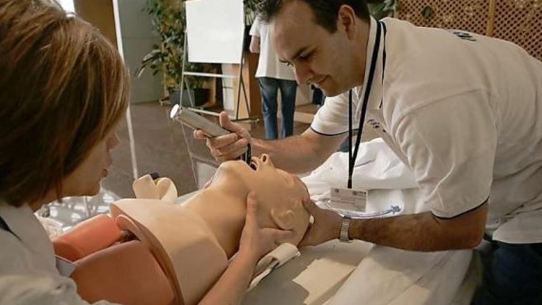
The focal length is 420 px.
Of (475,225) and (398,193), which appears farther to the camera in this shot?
(398,193)

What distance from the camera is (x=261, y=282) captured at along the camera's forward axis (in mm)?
892

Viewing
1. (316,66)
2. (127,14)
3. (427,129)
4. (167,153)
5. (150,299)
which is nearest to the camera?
(150,299)

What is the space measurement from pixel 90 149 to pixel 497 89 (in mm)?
798

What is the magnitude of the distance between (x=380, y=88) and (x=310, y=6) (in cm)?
25

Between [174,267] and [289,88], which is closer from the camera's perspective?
[174,267]

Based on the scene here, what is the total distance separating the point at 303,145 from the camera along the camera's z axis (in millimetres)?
1408

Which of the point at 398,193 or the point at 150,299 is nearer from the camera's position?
the point at 150,299

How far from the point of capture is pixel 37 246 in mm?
498

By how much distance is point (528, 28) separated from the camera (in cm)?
300

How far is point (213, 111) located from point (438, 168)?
4.74 metres

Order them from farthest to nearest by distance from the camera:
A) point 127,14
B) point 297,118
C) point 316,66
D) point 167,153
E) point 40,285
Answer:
point 127,14, point 297,118, point 167,153, point 316,66, point 40,285

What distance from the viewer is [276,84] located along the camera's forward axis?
11.0 feet

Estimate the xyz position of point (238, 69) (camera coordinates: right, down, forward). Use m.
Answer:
(-0.37, -0.95, 4.74)

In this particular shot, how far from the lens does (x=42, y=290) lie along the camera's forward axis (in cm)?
43

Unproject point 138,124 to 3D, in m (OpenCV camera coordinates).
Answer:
(-1.47, -0.31, 4.66)

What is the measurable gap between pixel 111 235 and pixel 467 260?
0.86 meters

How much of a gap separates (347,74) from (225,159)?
16.1 inches

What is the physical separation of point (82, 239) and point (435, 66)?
0.76m

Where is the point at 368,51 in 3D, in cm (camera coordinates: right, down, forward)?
(23, -24, 96)

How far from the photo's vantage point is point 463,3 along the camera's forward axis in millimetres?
3187

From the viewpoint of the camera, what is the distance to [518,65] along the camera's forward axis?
94cm

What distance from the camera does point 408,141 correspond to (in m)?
0.85
